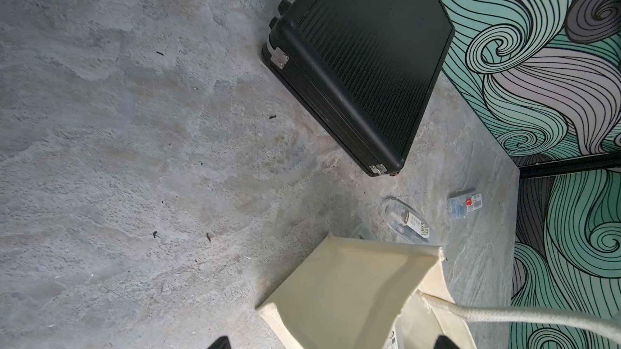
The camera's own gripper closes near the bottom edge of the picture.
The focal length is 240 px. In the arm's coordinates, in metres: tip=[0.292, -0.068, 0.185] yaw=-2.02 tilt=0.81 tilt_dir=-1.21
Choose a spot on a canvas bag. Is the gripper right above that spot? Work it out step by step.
Canvas bag: pixel (359, 283)
Spot straight below the gripper: (229, 276)
Offset right in the picture ≈ 0.086 m
Offset up in the picture ≈ -0.001 m
Picture right, in the arm's axes = (cos(yaw), sin(yaw)) = (cos(-2.02), sin(-2.02)) = (-0.434, -0.901)
Picture up, in the arm's axes = (-sin(yaw), cos(yaw)) = (0.901, -0.434)
Move = offset right * picture right + offset up * picture up = 0.086 * (-0.434, -0.901) + (-0.001) * (0.901, -0.434) = (-0.038, -0.077) m
New position = tip + move = (0.292, -0.068) + (-0.038, -0.077) = (0.254, -0.145) m
Length of the move = sqrt((-0.038)^2 + (-0.077)^2) = 0.086 m
Lined up (within 0.02 m)? 0.086 >= 0.02, so no
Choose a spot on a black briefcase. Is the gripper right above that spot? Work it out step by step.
Black briefcase: pixel (354, 52)
Spot straight below the gripper: (229, 276)
Offset right in the picture ≈ 0.113 m
Offset up in the picture ≈ 0.235 m
Picture right, in the arm's axes = (cos(yaw), sin(yaw)) = (cos(-2.02), sin(-2.02)) = (-0.434, -0.901)
Picture up, in the arm's axes = (-sin(yaw), cos(yaw)) = (0.901, -0.434)
Move = offset right * picture right + offset up * picture up = 0.113 * (-0.434, -0.901) + 0.235 * (0.901, -0.434) = (0.163, -0.204) m
New position = tip + move = (0.292, -0.068) + (0.163, -0.204) = (0.455, -0.272) m
Length of the move = sqrt(0.163^2 + (-0.204)^2) = 0.261 m
Lined up (within 0.02 m)? 0.261 >= 0.02, so no
